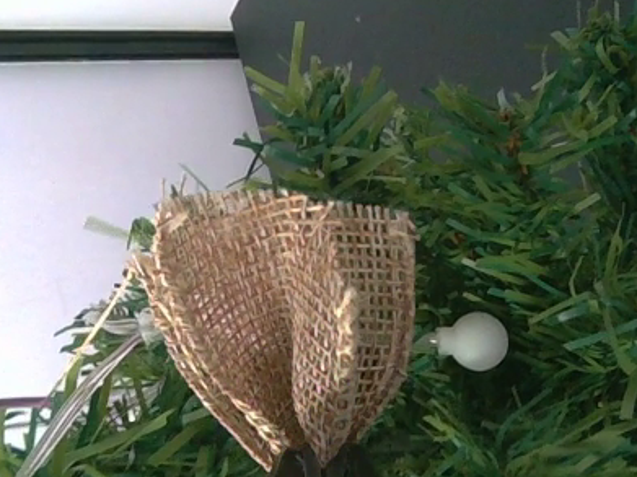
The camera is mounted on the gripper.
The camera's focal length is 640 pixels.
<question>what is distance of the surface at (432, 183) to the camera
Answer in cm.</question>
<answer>approximately 15cm</answer>
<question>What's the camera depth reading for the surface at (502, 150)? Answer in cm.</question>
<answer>approximately 14cm</answer>
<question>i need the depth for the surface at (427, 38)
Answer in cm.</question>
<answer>approximately 53cm</answer>
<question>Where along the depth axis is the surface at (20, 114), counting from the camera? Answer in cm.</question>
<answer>approximately 79cm</answer>
